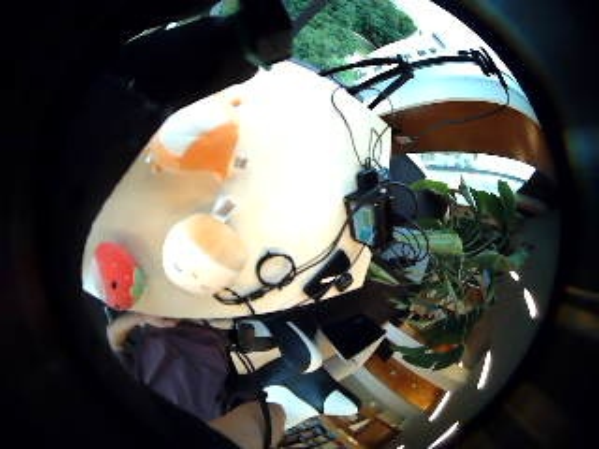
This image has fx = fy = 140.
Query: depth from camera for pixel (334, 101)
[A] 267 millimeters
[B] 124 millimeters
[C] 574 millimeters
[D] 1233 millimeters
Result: [A] 267 millimeters
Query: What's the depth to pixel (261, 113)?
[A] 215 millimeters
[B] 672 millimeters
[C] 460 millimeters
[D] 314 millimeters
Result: [A] 215 millimeters
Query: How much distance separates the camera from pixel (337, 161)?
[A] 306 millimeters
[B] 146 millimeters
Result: [A] 306 millimeters
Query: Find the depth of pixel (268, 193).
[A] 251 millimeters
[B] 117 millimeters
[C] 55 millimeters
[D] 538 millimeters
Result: [A] 251 millimeters
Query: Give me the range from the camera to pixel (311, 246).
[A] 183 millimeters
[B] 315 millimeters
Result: [B] 315 millimeters
